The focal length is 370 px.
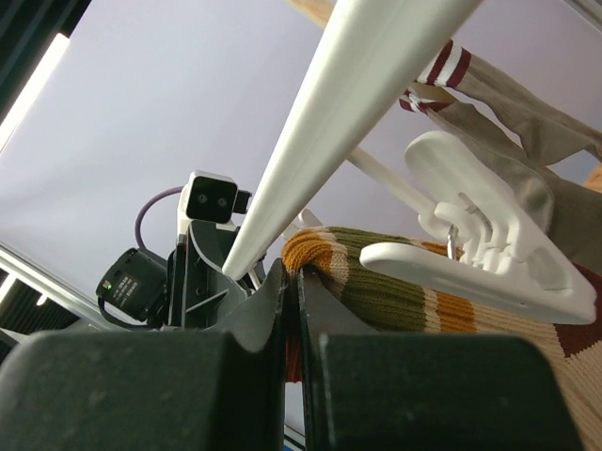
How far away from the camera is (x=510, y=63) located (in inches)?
27.93

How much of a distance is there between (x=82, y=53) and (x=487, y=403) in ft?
2.736

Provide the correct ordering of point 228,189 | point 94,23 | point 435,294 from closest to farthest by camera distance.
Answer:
1. point 435,294
2. point 228,189
3. point 94,23

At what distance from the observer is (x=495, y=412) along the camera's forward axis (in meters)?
0.030

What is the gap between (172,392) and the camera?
0.031 m

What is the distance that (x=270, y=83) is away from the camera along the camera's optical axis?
68.4 centimetres

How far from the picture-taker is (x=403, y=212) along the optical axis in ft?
2.455

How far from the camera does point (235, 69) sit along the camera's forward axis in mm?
679

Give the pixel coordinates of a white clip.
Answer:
(480, 268)

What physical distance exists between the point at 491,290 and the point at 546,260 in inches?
1.26

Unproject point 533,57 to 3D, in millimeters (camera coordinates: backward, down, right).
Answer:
(-709, -328, 467)

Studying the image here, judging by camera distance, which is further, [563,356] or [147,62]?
[147,62]

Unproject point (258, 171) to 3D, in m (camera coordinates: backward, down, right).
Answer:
(-0.707, -0.102, -0.075)

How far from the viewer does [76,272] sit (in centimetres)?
72.7

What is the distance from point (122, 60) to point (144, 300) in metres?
0.545

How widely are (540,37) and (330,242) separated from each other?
2.691 ft

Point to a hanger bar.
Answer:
(357,103)

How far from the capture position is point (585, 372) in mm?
150

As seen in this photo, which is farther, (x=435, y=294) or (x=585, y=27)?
(x=585, y=27)
